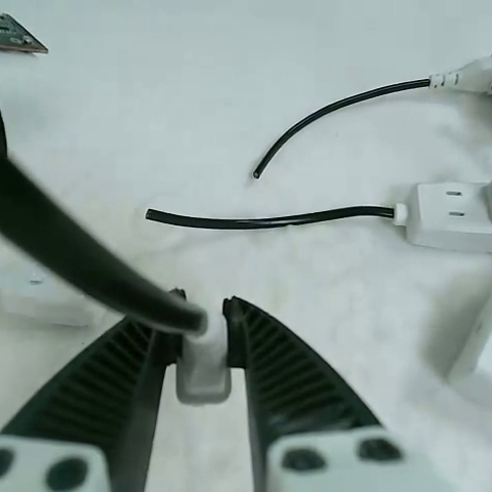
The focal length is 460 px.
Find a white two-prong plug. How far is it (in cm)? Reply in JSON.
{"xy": [204, 374], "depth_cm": 12.3}
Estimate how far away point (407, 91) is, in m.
0.28
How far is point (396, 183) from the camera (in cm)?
25.3
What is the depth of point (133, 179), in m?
0.28
